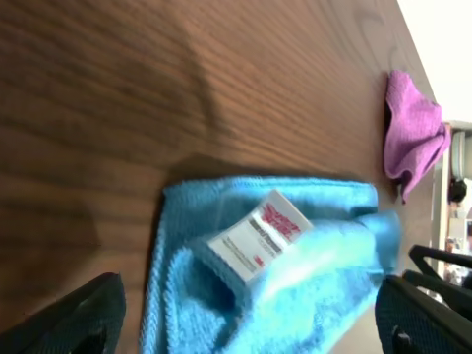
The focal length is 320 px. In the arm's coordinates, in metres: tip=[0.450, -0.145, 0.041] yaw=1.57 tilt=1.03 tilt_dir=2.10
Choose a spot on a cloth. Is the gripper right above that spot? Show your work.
Cloth: at (265, 285)
Spot straight below the gripper: (140, 263)
Offset right in the image: about 0.022 m
Offset up in the image: about -0.006 m
Image right, in the arm's axes = (cos(yaw), sin(yaw)) = (cos(1.57), sin(1.57)) = (0.001, 1.000)
Image up, in the arm's axes = (-sin(yaw), cos(yaw)) = (-1.000, 0.001)
Move = offset right * image right + offset up * image up = 0.022 * (0.001, 1.000) + (-0.006) * (-1.000, 0.001) = (0.006, 0.022) m
New position = tip + move = (0.450, -0.145) + (0.006, 0.022) = (0.456, -0.123) m
Length of the move = sqrt(0.006^2 + 0.022^2) = 0.023 m
Lined up (within 0.02 m)? 0.023 >= 0.02, so no
